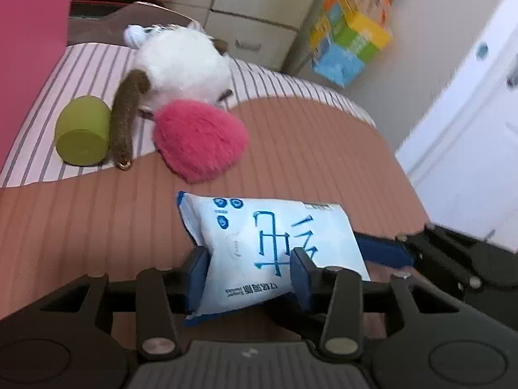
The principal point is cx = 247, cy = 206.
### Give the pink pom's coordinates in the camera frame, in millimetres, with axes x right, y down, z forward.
(-30, -27, 189)

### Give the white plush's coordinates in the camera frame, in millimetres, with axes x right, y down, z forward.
(-44, -81, 199)

